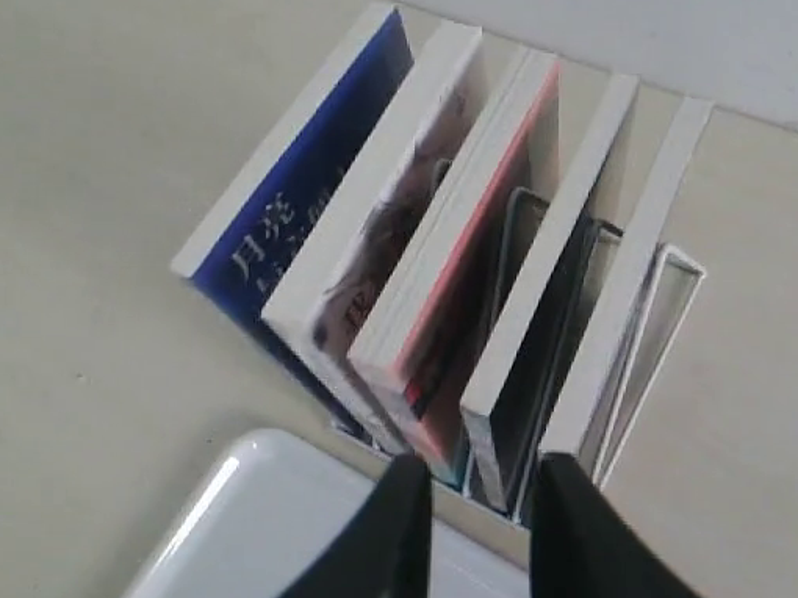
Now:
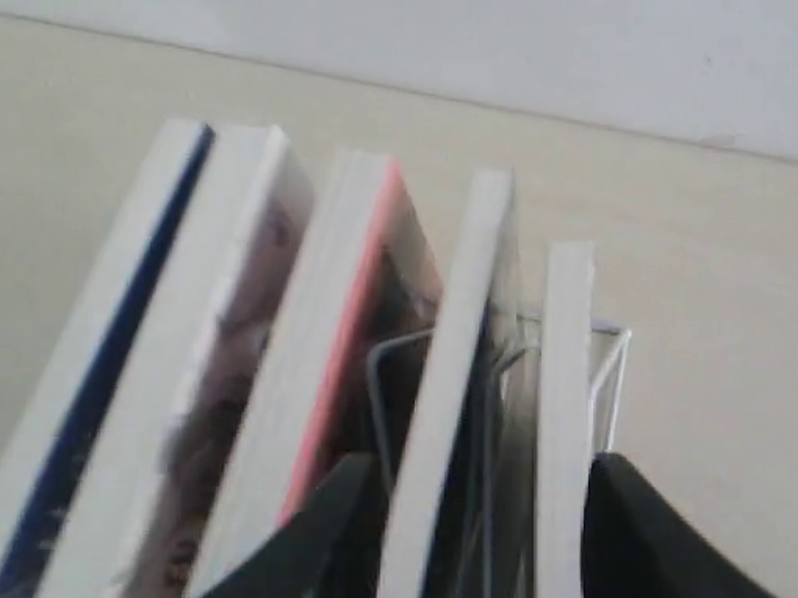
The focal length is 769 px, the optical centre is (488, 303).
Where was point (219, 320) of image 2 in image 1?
[416, 148]
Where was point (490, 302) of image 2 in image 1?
[609, 168]
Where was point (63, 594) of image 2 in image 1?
[292, 294]
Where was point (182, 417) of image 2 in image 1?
[383, 203]
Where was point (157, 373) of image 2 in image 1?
[371, 172]
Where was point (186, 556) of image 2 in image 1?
[361, 306]
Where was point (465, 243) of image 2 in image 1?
[600, 124]
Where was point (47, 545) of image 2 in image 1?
[274, 274]
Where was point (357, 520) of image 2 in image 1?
on the gripper
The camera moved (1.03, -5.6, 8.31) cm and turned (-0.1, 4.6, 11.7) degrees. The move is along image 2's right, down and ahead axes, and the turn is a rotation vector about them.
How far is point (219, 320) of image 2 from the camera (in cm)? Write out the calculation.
Same point in image 1: (416, 148)
Lens distortion: small
Corrected for the turn = (416, 148) rotated by (0.1, -4.6, -11.7) degrees = (323, 169)
Shift in y = 169 - 320 = -151 px
Pixels from centre = 169 - 303 = -134 px
Depth = (focal length * move down - pixels from centre * move ahead) / shift = (769 * (-5.6) - (-134) * 8.31) / (-151) = (-4306.4 - (-1113.54)) / (-151) = -3192.86 / (-151) = 21.1 cm
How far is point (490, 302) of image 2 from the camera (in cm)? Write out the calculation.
Same point in image 1: (609, 168)
Lens distortion: small
Corrected for the turn = (609, 168) rotated by (0.1, -4.6, -11.7) degrees = (517, 152)
Shift in y = 152 - 302 = -150 px
Pixels from centre = 152 - 303 = -151 px
Depth = (focal length * move down - pixels from centre * move ahead) / shift = (769 * (-5.6) - (-151) * 8.31) / (-150) = (-4306.4 - (-1254.81)) / (-150) = -3051.59 / (-150) = 20.3 cm
